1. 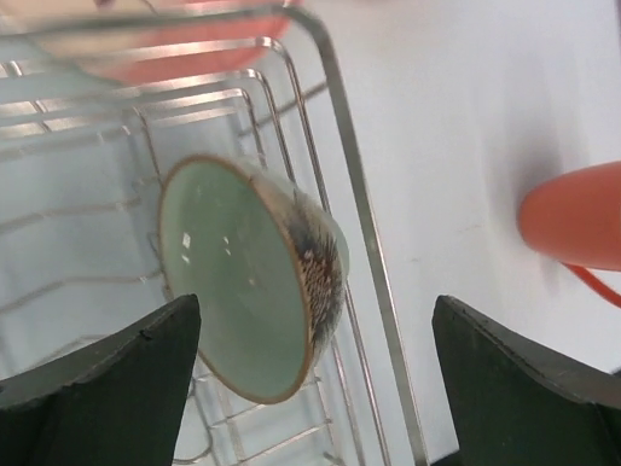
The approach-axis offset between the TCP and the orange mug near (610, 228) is 13 centimetres.
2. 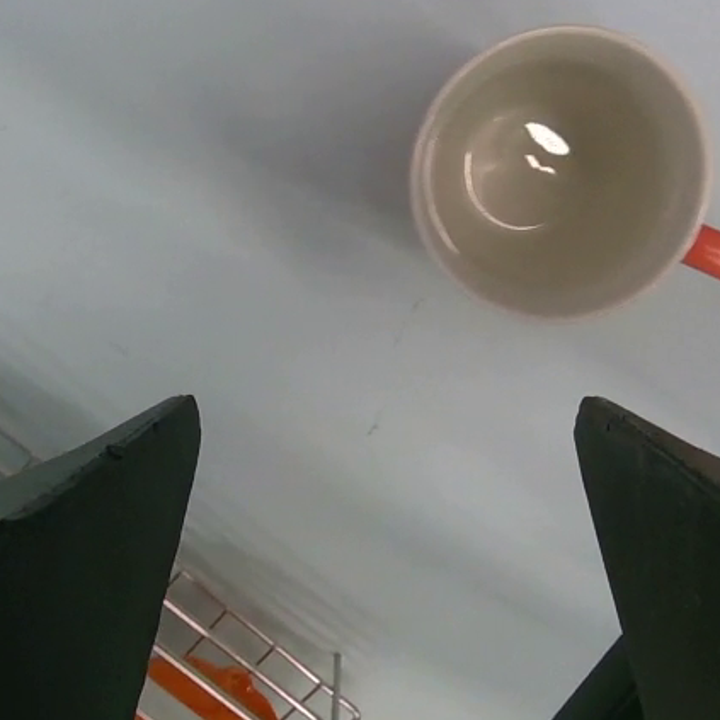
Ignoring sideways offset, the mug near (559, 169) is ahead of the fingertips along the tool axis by 15 centimetres.
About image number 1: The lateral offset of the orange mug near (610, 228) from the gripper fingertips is 20 centimetres right.
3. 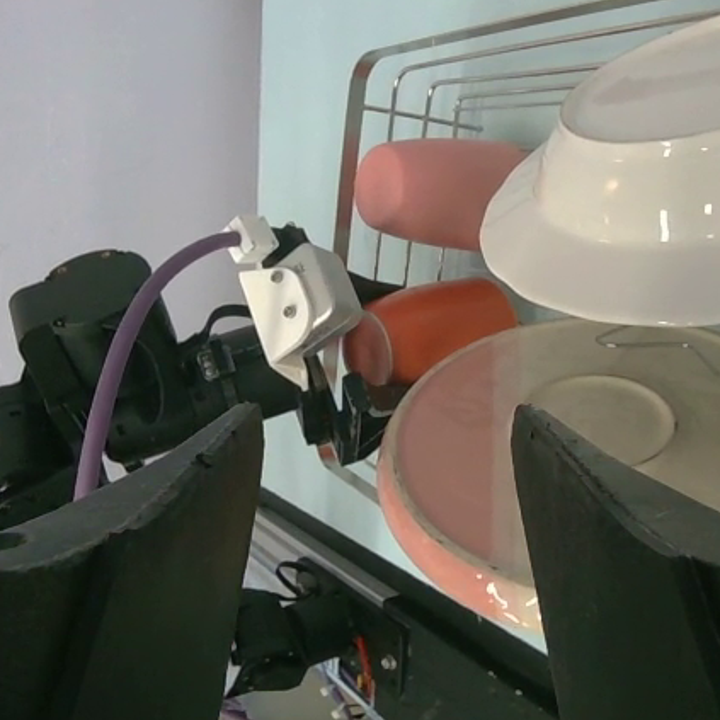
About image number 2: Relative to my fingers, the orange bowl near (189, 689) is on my left.
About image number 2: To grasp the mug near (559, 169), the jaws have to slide right.
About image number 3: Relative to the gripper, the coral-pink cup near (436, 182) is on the right.
